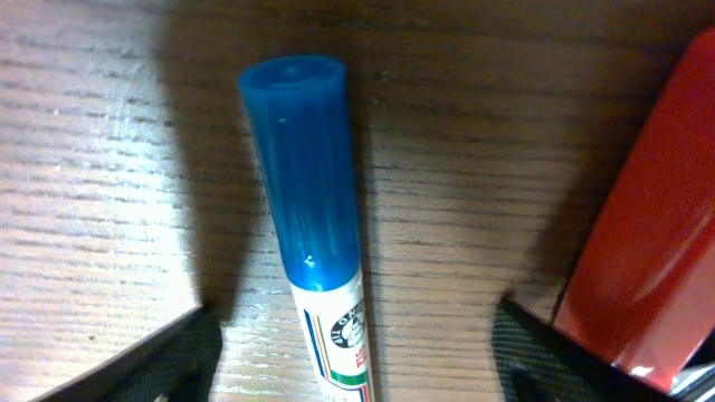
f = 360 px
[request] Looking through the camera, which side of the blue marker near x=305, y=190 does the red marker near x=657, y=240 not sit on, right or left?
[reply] Left.
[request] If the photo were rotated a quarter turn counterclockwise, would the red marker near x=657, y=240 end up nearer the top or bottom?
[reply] Top.
